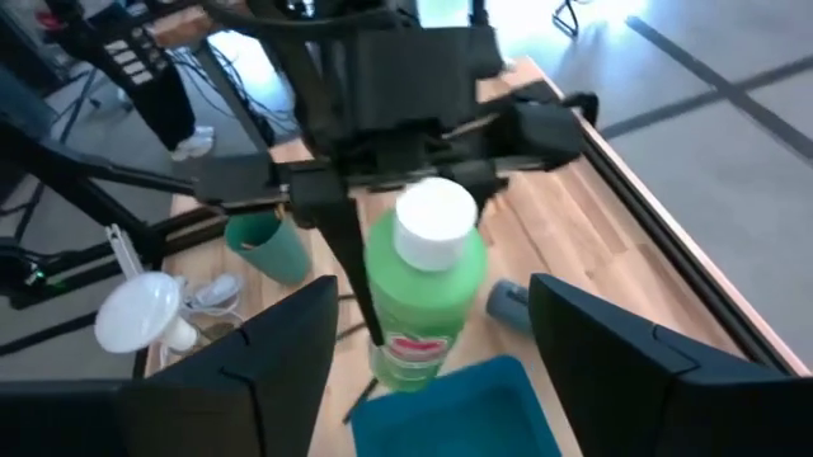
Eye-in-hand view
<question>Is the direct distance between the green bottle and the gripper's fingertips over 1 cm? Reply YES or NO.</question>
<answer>YES</answer>
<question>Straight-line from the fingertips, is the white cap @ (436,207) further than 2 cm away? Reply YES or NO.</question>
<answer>YES</answer>
